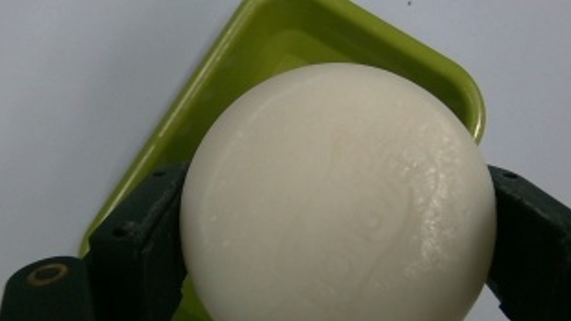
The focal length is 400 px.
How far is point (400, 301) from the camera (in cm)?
7.3
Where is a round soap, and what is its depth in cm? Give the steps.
Location: (339, 216)
Opposite edges: (182, 223), (494, 223)
Size in pixels = 494 - 182 = 312 px
Actual size ~ 6.1 cm
Depth = focal length * actual size / size in pixels = 400 * 6.1 / 312 = 7.8 cm
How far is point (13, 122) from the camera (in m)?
0.165
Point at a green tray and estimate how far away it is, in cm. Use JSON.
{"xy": [294, 28], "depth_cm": 15.6}
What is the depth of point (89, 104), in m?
0.167
